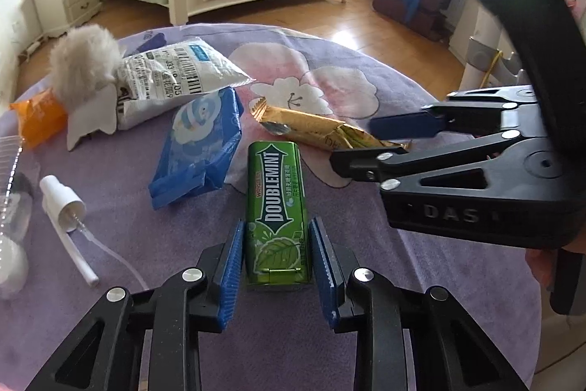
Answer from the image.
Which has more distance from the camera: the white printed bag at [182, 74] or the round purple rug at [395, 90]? round purple rug
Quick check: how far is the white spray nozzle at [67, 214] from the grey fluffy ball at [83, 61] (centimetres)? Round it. 10
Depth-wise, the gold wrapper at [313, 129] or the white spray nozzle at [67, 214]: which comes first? white spray nozzle
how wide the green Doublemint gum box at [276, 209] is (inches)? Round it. 1
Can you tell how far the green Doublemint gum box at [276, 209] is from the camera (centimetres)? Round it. 12
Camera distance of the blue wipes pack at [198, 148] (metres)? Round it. 0.14
